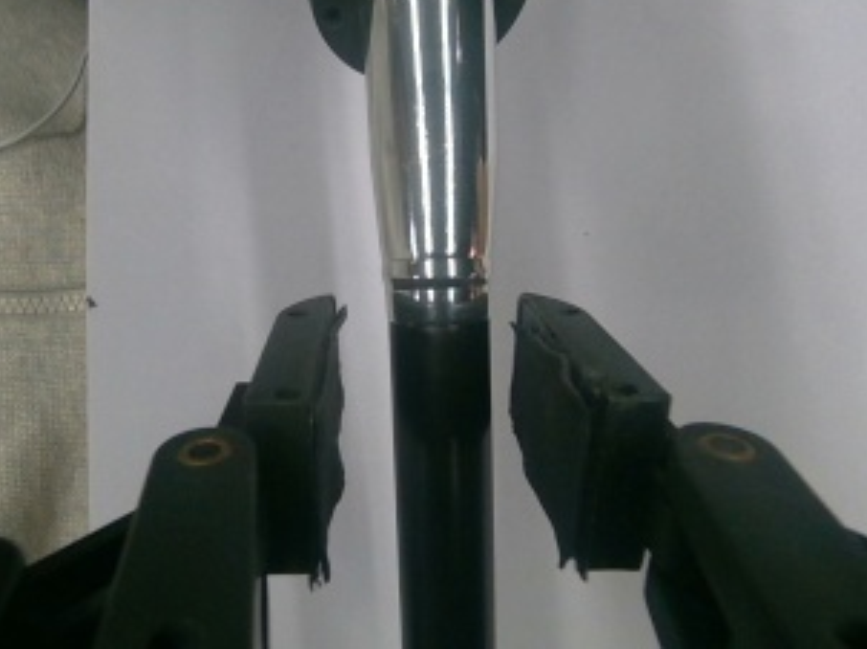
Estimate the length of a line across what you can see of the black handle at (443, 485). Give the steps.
True span ≈ 1.2 cm
Edge pixels: (398, 487), (490, 484)
Span in the image = sqrt((490 - 398)^2 + (487 - 484)^2) = 92 px
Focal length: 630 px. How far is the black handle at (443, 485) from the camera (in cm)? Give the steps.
Distance from the camera = focal length * true span / span in the image = 630 * 1.2 / 92 = 8.2 cm
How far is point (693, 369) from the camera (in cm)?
16.6
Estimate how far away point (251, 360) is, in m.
0.176
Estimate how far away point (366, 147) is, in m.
0.182
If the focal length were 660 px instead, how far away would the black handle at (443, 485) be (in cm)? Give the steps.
Distance from the camera = focal length * true span / span in the image = 660 * 1.2 / 92 = 8.6 cm
